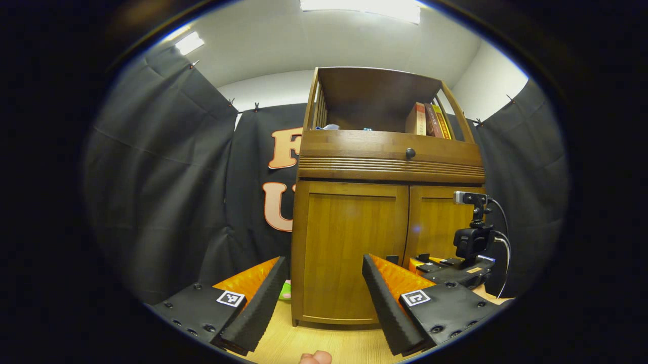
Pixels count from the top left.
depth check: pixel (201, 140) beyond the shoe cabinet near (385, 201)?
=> yes
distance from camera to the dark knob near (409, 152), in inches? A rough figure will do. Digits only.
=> 14
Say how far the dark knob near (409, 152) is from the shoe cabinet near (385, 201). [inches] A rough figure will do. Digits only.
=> 6
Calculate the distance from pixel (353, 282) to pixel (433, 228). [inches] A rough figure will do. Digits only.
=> 10
